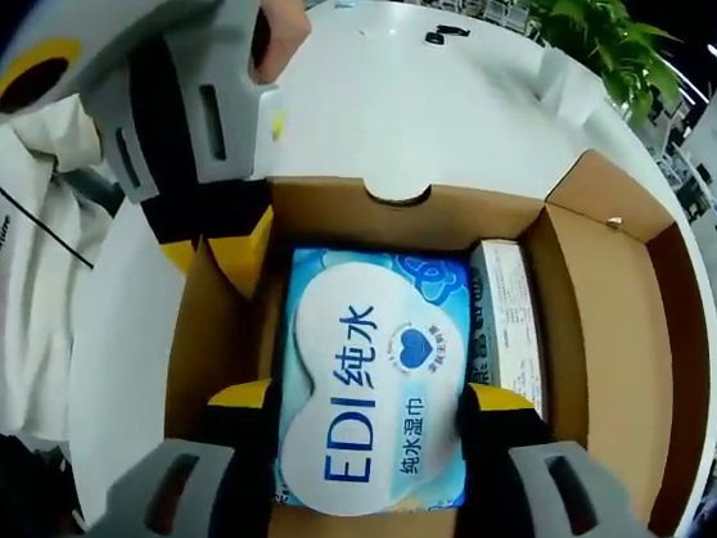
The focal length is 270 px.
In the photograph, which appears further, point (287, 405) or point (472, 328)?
point (472, 328)

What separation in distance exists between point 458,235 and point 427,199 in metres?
0.03

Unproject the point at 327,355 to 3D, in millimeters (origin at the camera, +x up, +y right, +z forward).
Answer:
(-34, -12, 102)

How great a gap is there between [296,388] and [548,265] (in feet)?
0.41

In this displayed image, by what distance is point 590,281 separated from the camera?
0.09m

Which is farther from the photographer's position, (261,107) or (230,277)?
(230,277)

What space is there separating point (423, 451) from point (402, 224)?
10.0 centimetres

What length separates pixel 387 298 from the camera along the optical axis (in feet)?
0.37

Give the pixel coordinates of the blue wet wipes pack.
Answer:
(371, 381)

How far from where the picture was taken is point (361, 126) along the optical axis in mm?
266

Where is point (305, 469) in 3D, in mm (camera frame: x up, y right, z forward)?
(-77, -20, 81)

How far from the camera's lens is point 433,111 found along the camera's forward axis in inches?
11.50

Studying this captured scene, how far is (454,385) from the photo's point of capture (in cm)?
9.9

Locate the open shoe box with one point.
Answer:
(596,324)

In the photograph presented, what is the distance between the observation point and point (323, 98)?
0.29 metres

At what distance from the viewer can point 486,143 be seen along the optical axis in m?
0.27

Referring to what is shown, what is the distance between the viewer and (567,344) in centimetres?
8.7

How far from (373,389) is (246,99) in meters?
0.11

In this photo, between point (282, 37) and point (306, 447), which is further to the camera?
point (306, 447)

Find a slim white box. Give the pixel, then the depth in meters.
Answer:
[506, 324], 0.107 meters
